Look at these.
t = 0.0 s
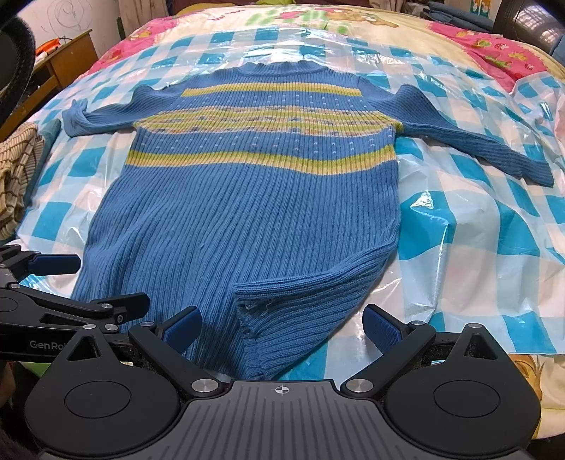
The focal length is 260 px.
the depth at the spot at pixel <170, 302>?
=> 18.8 centimetres.
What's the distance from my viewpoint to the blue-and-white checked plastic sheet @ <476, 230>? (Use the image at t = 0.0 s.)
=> 16.9 centimetres.
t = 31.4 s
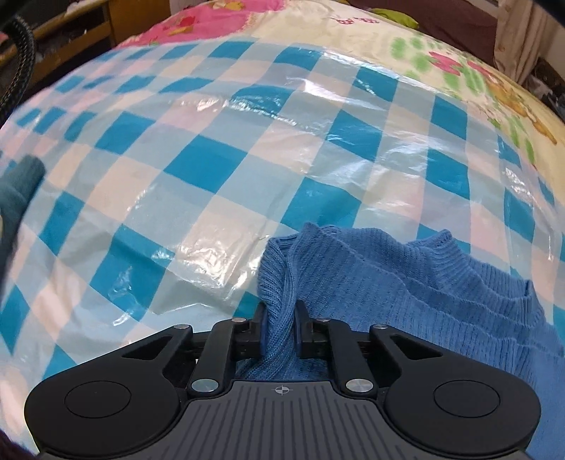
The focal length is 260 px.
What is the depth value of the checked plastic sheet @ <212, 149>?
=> 22.1 centimetres.
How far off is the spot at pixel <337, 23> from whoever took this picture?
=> 47.1 centimetres.
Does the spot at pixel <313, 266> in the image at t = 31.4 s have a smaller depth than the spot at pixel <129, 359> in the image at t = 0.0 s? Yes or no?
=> No.
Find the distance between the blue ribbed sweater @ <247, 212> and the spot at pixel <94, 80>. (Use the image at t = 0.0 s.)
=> 75.5 centimetres.
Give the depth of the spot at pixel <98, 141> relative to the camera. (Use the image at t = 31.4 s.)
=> 21.7 centimetres.
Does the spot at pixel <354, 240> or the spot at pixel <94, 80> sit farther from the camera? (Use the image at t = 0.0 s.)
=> The spot at pixel <94, 80>.
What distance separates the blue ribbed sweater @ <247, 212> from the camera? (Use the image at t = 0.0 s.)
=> 22.2 centimetres.
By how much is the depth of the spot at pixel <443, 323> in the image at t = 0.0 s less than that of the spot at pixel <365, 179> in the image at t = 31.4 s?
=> 7.3 centimetres.
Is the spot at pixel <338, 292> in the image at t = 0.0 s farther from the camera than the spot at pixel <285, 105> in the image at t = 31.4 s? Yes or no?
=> No.
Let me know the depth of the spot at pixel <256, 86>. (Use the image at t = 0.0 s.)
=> 34.2 centimetres.
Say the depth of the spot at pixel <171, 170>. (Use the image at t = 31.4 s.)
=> 20.4 centimetres.
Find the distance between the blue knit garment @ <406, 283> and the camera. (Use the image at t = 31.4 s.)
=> 16.5 centimetres.
